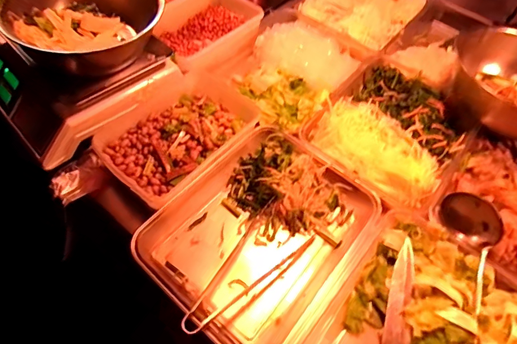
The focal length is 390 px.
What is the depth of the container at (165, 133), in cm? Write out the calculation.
Edges: (118, 180), (228, 84)
Physical size: about 27.9 cm
Size in pixels = sqrt((228 - 118)^2 + (180 - 84)^2) = 146 px
Distance = focal length * physical size / size in pixels = 390 * 27.9 / 146 = 74.5 cm
